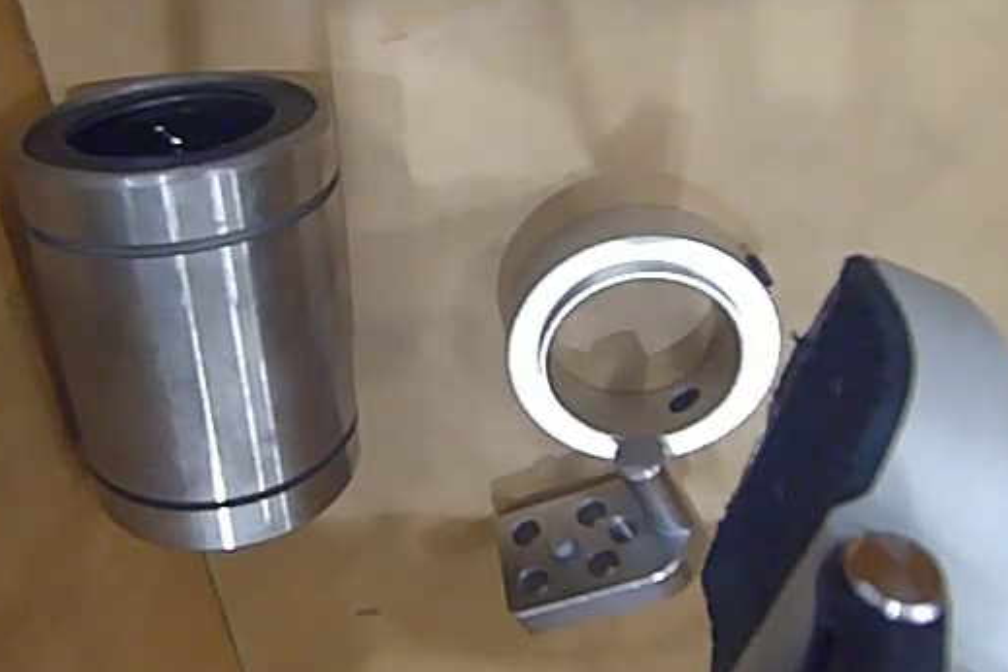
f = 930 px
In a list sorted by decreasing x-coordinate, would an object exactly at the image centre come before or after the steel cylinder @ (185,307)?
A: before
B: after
A
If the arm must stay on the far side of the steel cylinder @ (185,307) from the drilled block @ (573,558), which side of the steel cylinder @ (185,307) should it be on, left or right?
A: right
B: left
B
